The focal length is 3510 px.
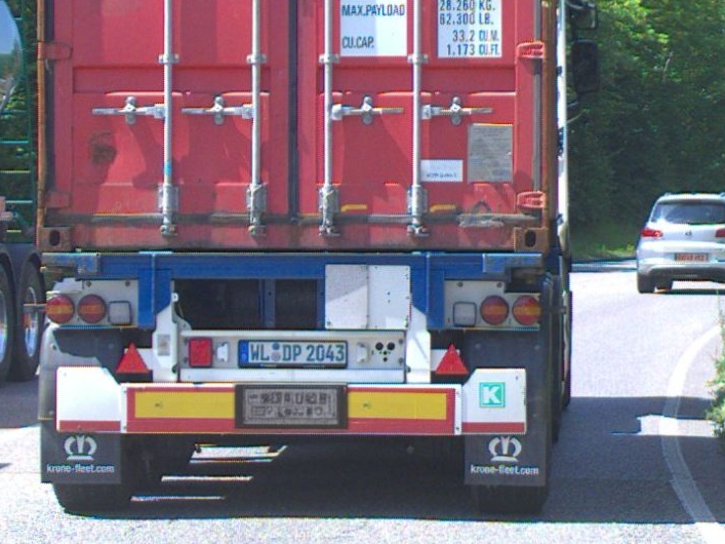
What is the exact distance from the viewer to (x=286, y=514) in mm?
16567

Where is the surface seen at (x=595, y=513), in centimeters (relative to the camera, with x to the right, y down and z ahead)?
(111, 115, 1683)

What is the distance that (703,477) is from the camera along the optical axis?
19070 mm

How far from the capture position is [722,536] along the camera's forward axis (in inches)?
620

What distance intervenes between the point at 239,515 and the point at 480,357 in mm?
1486

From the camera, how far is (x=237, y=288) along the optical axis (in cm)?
1712

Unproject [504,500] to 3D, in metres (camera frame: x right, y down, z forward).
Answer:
(0.65, 1.04, 16.13)

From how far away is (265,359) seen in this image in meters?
16.1

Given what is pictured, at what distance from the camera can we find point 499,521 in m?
16.2

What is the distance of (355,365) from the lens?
16138mm

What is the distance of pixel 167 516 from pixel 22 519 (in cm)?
75

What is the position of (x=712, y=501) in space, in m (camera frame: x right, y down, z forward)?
(1.75, 1.14, 17.56)

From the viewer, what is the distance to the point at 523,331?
1600cm

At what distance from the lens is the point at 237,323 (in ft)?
55.6
